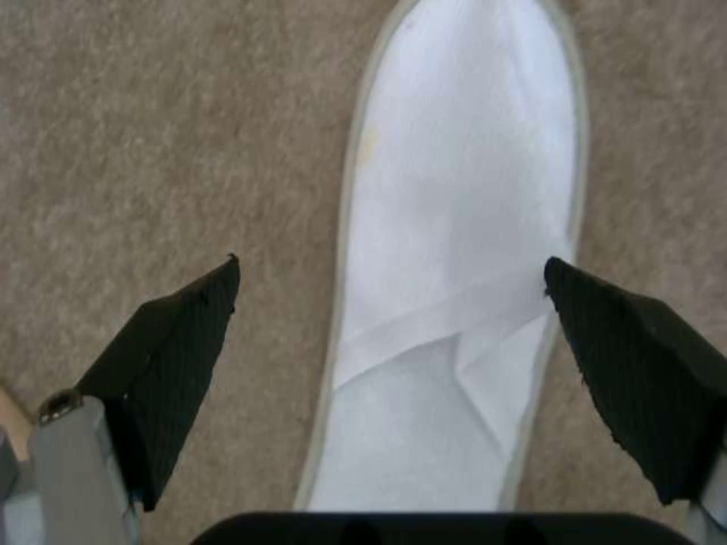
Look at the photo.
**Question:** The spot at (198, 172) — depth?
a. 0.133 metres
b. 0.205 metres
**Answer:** b

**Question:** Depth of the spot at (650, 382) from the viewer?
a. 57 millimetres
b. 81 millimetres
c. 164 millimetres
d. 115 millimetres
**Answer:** b

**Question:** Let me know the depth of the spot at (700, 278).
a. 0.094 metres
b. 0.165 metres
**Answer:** b

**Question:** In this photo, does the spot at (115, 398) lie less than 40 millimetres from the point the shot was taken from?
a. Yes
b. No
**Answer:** b

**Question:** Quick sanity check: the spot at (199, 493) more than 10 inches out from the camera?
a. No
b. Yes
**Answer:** a

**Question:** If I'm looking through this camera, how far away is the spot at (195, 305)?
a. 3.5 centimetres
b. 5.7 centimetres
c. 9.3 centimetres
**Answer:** c

